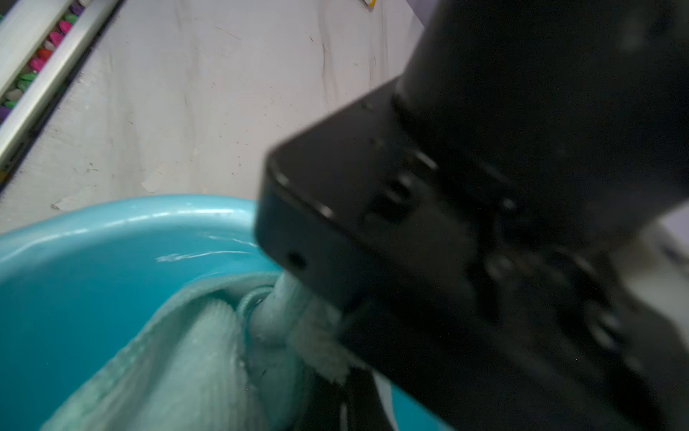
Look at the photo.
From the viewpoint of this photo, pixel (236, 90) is 287 mm away.
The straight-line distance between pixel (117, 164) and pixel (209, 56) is 143 mm.
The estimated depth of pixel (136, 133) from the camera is 232 mm.
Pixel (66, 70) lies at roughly 205 mm from the camera.
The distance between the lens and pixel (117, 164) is 224 mm.
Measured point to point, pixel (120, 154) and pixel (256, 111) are 143 mm apart.
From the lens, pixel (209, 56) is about 270 mm away.
